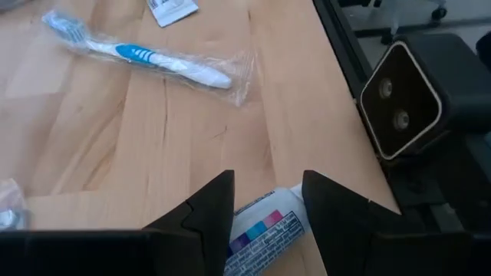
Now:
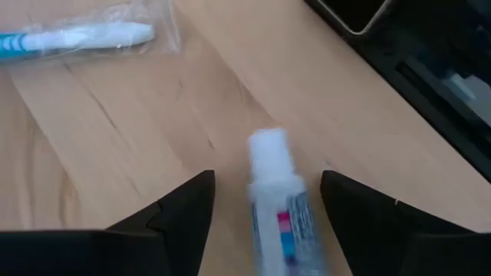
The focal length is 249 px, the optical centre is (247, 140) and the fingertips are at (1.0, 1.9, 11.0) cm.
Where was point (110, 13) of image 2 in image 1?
[209, 60]
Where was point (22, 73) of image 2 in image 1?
[138, 73]
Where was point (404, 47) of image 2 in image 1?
[432, 196]
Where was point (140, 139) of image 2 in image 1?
[173, 151]
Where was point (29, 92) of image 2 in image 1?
[134, 86]
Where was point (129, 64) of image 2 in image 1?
[199, 97]
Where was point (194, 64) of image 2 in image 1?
[243, 119]
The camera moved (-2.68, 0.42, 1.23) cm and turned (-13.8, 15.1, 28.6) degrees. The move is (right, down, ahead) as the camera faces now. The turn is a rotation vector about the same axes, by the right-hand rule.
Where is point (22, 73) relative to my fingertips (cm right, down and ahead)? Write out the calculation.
Match in image 1: (138, 73)
Lens distortion: small
Without the rotation = (138, 73) rotated by (13.8, -15.1, -28.6) degrees = (-7, 85)
Disparity in x = -7 - 22 = -29 px
Pixels from centre = -7 - 247 = -254 px
Depth = (focal length * move right - pixels from centre * move ahead) / disparity = (249 * (-2.68) - (-254) * 1.23) / (-29) = (-667.32 - (-312.42)) / (-29) = -354.9 / (-29) = 12.2 cm
Right of the camera ≈ -11.2 cm
Down from the camera ≈ -3.3 cm
Offset = (right, down, depth) - fingertips = (-11.2, -3.3, 12.2) - (1.0, 1.9, 11.0) = (-12.2, -5.2, 1.2) cm
Between the fingers? no
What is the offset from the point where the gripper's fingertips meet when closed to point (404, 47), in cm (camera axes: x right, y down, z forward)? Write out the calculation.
Match in image 1: (432, 196)
Lens distortion: small
Without the rotation = (432, 196) rotated by (13.8, -15.1, -28.6) degrees = (339, 66)
Disparity in x = 339 - 404 = -65 px
Pixels from centre = 339 - 247 = 92 px
Depth = (focal length * move right - pixels from centre * move ahead) / disparity = (249 * (-2.68) - 92 * 1.23) / (-65) = (-667.32 - 113.16) / (-65) = -780.48 / (-65) = 12.0 cm
Right of the camera = (x - centre x) * depth / focal length = (404 - 247) * 12.0 / 249 = 7.6 cm
Down from the camera = (y - centre y) * depth / focal length = (47 - 140) * 12.0 / 249 = -4.5 cm
Offset = (right, down, depth) - fingertips = (7.6, -4.5, 12.0) - (1.0, 1.9, 11.0) = (6.6, -6.4, 1.0) cm
Between the fingers? no
